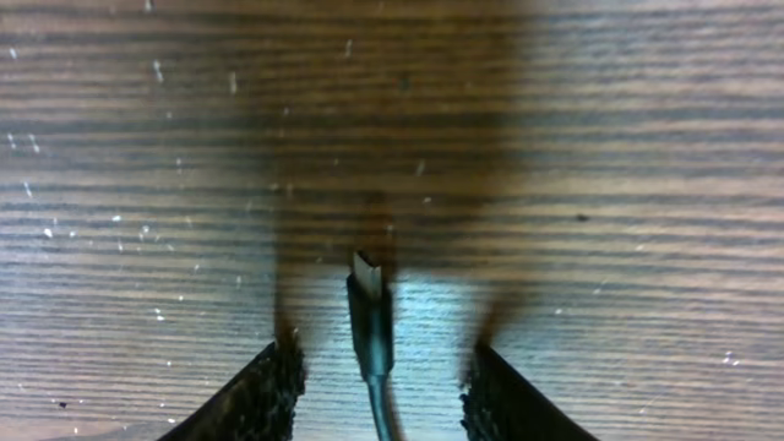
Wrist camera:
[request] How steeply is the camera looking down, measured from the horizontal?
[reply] 61 deg
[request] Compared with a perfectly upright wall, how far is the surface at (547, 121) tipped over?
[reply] 90 deg
